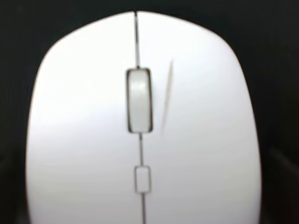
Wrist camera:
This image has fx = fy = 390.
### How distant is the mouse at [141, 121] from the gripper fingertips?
Straight-line range from the fingertips to the mouse at [141, 121]: 1.2in.

